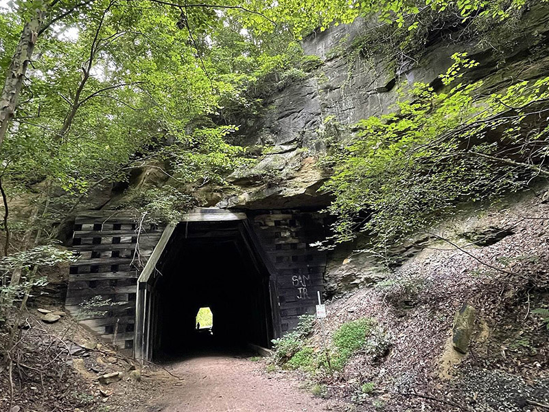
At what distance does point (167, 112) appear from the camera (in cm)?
623

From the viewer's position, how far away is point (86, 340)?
5928mm

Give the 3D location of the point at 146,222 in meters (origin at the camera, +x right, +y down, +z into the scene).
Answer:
(-3.32, 0.42, 7.44)

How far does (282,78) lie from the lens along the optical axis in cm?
1063

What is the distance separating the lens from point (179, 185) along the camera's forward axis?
331 inches

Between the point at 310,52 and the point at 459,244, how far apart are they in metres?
9.33

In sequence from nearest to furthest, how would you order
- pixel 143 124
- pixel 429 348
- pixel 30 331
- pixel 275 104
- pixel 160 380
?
pixel 429 348, pixel 30 331, pixel 160 380, pixel 143 124, pixel 275 104

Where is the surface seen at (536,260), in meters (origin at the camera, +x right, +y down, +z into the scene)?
(3.64, 0.75, 3.74)

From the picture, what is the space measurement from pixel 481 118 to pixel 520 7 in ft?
11.2

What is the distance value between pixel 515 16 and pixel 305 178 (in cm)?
547

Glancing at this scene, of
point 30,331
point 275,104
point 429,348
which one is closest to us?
point 429,348

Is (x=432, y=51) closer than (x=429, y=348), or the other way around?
(x=429, y=348)

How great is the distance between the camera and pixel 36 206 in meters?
5.46

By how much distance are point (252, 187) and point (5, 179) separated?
5135 mm

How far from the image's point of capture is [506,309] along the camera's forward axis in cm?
342

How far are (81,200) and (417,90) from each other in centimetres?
785

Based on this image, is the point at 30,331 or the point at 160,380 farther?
the point at 160,380

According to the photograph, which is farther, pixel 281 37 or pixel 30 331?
pixel 281 37

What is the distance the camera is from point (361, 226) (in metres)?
8.33

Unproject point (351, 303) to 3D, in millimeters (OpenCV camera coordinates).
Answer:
(1933, 2451, 6951)

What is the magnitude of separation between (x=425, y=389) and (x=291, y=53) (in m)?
11.0

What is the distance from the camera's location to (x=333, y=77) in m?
9.65

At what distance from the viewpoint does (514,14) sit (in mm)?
5323
